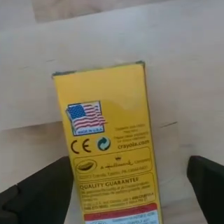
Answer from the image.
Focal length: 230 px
**Question:** At what distance from the camera does the yellow crayon box at (112, 162) appear? [centimeters]
**Answer:** The yellow crayon box at (112, 162) sits about 9.4 cm away.

**Question:** In this picture, the yellow crayon box at (112, 162) is left of the gripper or right?
**Answer:** Left.

**Question:** To aim straight at the yellow crayon box at (112, 162), how far up or down in the tool frame should the gripper travel? [centimeters]
**Answer:** Jog 0.9 cm up.

